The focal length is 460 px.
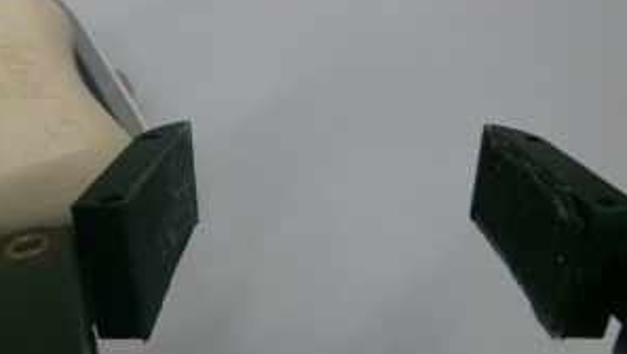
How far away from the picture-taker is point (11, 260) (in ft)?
0.228

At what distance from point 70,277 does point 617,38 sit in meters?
0.333

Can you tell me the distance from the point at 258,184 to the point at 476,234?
4.13 inches

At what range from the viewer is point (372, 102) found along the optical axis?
23.3 cm

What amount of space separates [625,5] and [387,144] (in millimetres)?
208

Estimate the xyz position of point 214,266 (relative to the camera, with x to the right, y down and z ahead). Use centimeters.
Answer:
(-4.1, 3.6, 18.7)

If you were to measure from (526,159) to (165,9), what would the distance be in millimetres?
197

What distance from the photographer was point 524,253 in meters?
0.090

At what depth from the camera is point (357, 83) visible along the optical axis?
9.26 inches

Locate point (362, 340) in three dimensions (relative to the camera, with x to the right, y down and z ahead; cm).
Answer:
(2.0, 6.7, 18.9)

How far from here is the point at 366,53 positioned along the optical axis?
243 mm

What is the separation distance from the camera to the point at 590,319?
0.079 meters

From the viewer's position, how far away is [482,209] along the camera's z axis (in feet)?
0.360

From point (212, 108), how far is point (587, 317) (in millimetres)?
173

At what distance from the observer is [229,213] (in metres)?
0.196

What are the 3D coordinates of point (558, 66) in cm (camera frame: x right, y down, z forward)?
(14.4, -6.5, 26.9)

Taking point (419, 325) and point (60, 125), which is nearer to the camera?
point (60, 125)

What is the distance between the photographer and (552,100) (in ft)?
0.848

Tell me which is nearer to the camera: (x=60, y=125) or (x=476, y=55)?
(x=60, y=125)

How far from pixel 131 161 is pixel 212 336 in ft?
0.361

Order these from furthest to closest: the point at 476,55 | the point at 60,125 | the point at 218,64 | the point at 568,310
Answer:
the point at 476,55, the point at 218,64, the point at 60,125, the point at 568,310

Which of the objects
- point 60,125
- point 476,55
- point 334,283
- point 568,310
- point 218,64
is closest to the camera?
point 568,310

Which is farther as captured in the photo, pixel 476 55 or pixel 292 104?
pixel 476 55
